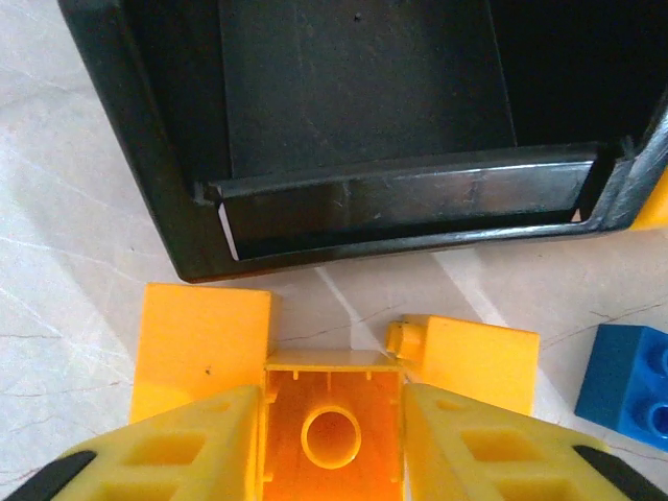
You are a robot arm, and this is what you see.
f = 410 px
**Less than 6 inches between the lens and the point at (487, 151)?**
Yes

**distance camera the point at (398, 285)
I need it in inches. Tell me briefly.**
The camera is 5 inches from the point at (398, 285).

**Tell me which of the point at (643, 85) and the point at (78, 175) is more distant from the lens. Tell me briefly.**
The more distant is the point at (78, 175).

